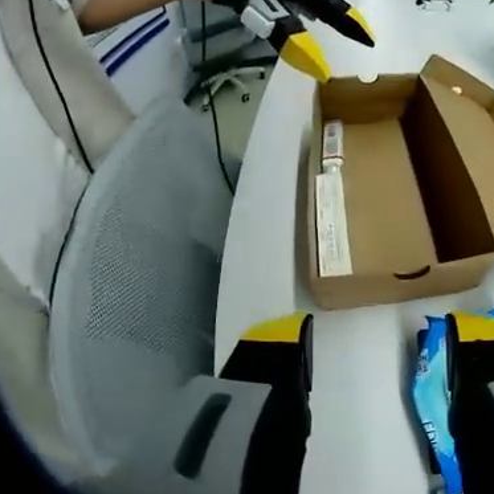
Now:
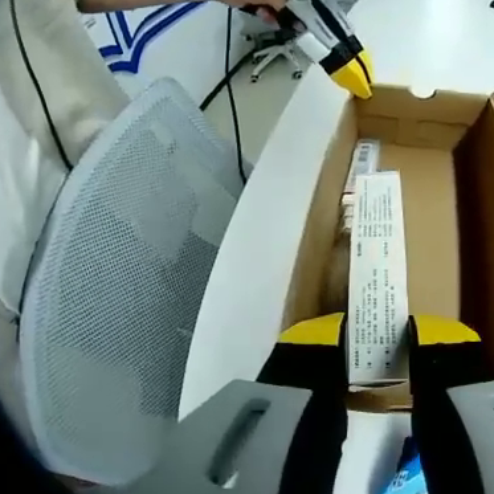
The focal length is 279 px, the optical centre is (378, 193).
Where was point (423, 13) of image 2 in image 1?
hidden
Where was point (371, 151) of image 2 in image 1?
[336, 130]
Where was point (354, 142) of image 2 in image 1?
[322, 125]
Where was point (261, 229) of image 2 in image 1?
[261, 202]
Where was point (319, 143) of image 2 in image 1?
[293, 133]
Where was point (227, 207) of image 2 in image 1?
[225, 200]
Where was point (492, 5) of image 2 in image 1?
[417, 3]
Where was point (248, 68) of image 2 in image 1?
[198, 98]
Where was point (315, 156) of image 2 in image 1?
[292, 143]
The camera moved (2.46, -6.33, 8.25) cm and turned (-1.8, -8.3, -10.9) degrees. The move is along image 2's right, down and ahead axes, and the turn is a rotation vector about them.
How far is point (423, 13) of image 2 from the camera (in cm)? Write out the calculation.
In image 1: hidden, so can't triangulate
Depth ≈ 69.5 cm
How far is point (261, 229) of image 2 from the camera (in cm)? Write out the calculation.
In image 1: (261, 202)
Lens distortion: too large to triangulate
Depth ≈ 28.2 cm
